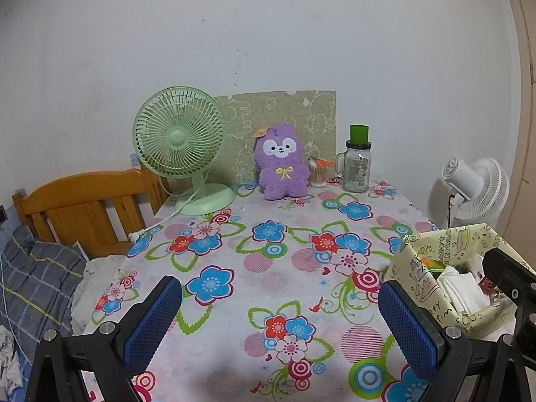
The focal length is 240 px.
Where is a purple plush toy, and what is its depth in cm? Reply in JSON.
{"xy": [279, 152], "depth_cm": 63.0}
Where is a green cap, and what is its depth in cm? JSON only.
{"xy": [358, 131], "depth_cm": 58.4}
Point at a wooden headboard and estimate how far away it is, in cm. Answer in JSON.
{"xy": [93, 229], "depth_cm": 74.5}
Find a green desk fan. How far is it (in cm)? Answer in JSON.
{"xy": [178, 128], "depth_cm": 45.0}
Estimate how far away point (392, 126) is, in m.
0.71
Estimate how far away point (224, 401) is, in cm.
20.0
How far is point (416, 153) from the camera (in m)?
0.76
